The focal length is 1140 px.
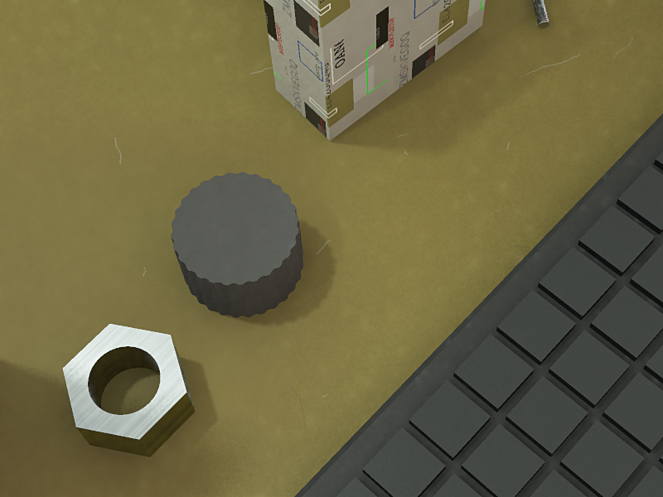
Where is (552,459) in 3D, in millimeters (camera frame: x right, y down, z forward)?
(60, 58, 313)

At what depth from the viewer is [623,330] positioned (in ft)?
1.07

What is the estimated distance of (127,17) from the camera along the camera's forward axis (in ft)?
1.33

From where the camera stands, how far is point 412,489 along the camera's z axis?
307 millimetres

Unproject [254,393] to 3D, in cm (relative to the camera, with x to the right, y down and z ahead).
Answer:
(-2.3, 4.3, 34.0)

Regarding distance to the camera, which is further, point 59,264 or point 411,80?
point 411,80

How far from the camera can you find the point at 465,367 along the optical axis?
1.059ft

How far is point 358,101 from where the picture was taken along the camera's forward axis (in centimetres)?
37.3

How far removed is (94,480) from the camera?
329 mm

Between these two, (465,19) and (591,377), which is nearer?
(591,377)

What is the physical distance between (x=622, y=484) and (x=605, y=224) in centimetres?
7.9

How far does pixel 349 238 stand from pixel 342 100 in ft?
0.15

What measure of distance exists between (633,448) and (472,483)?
4.5 cm

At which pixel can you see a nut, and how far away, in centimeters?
[116,359], 33.6 centimeters

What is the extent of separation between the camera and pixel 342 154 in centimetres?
37.7

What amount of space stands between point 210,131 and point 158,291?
0.198ft

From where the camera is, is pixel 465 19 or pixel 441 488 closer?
pixel 441 488

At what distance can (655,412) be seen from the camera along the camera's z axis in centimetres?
31.4
